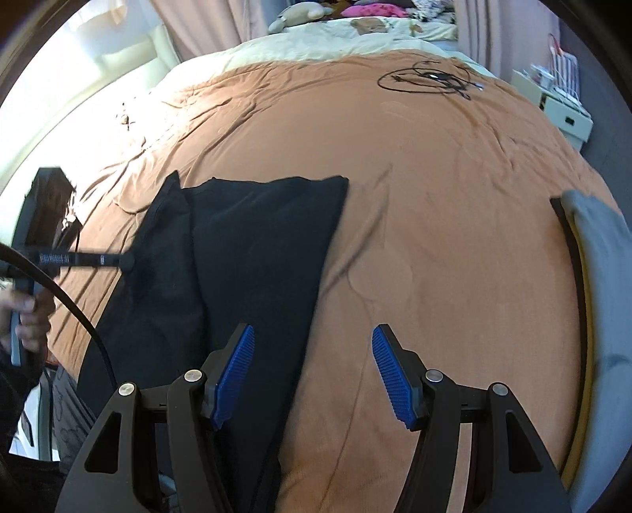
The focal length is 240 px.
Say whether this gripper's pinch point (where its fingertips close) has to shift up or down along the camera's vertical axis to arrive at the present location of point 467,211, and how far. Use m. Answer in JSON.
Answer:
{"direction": "up", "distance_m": 0.110}

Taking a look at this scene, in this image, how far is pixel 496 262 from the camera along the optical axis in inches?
8.81

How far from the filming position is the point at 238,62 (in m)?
0.709

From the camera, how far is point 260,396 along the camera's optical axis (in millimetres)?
185

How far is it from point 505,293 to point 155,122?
3.998 ft

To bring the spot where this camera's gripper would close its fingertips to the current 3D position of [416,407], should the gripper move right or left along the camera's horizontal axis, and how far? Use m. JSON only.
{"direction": "right", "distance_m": 0.031}

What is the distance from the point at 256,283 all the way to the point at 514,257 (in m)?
0.289

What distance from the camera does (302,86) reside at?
1.954ft

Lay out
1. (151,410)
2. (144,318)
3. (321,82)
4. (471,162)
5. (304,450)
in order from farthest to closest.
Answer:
(321,82), (471,162), (144,318), (304,450), (151,410)

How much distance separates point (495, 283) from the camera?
0.696 feet

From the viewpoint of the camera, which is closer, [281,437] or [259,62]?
[281,437]

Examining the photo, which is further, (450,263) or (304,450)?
(450,263)

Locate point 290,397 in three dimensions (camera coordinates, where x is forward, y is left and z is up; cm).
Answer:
(18.6, 2.0, -10.4)

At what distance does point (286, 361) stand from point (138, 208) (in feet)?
1.592

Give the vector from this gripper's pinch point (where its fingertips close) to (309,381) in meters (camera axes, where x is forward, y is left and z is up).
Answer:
(0.064, 0.007, -0.055)

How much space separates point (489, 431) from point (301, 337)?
17.5 centimetres

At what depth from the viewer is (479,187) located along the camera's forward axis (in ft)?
0.932

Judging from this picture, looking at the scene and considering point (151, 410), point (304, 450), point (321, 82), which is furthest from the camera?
point (321, 82)

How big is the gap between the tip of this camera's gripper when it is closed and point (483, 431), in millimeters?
93

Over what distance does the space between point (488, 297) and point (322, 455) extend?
21.0 centimetres

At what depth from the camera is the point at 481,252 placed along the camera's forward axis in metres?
0.234

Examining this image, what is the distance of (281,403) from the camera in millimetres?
181

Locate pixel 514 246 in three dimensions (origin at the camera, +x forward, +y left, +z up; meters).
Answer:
(0.227, -0.235, 0.028)

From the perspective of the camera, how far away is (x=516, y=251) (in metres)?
0.223

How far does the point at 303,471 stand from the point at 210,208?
1.124ft

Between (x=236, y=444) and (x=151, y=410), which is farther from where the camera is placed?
(x=236, y=444)

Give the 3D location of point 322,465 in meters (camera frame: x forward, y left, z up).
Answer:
(0.152, -0.005, -0.152)
